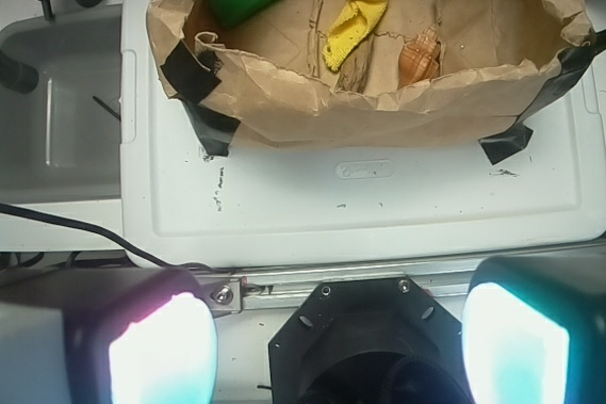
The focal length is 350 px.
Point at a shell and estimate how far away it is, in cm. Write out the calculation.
Position in the image: (418, 64)
Edges: (399, 57), (438, 57)
Size in the image = 438 - 399 = 39 px
Real size: about 3.2 cm
Depth = focal length * real size / size in the image = 350 * 3.2 / 39 = 28.7 cm
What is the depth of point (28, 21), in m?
0.329
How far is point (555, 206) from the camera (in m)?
0.282
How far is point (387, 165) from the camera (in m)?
0.290
